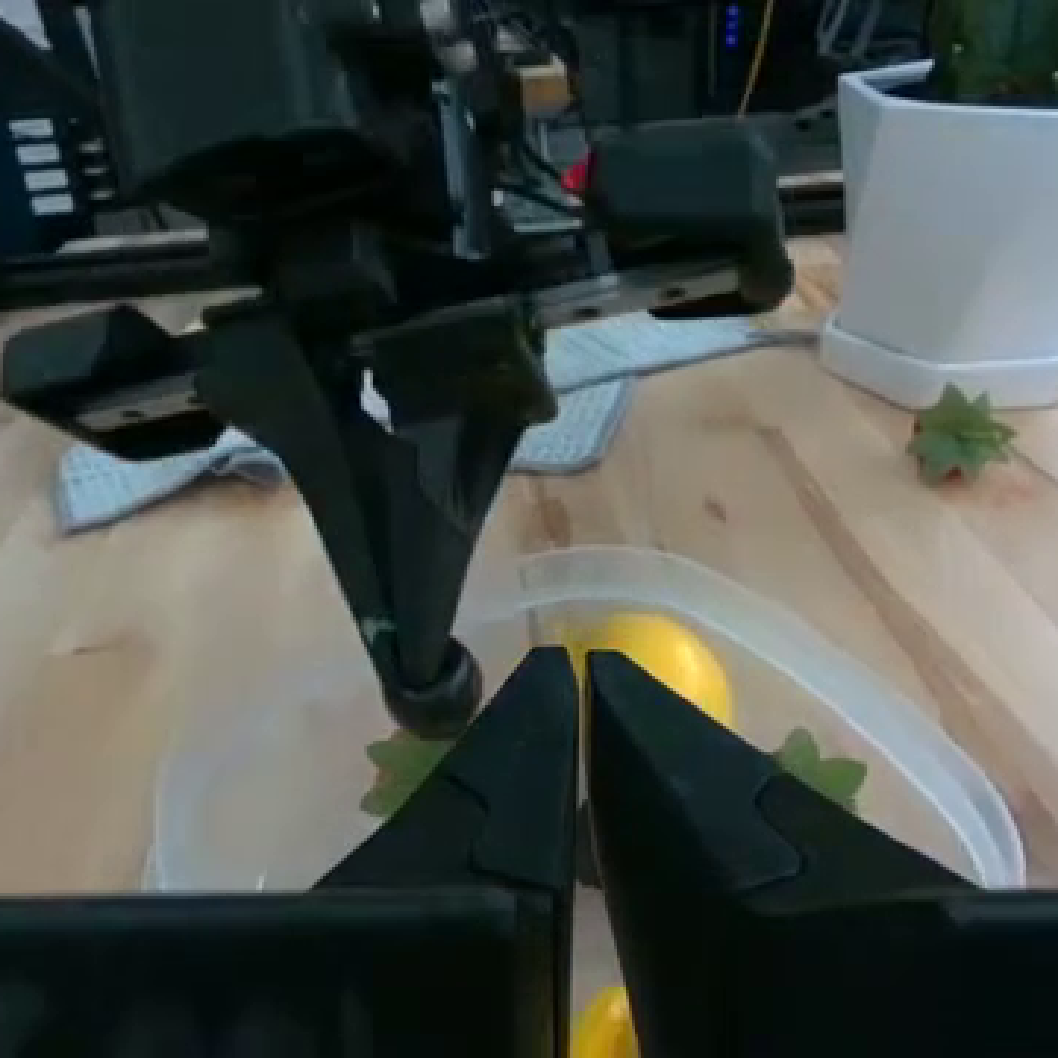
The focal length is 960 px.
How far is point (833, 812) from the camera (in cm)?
6.8
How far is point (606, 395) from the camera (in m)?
0.498
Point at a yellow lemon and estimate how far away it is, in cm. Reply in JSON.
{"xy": [680, 648], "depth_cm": 25.2}
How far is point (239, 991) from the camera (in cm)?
3.5
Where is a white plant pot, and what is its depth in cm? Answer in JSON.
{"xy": [994, 189], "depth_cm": 39.9}
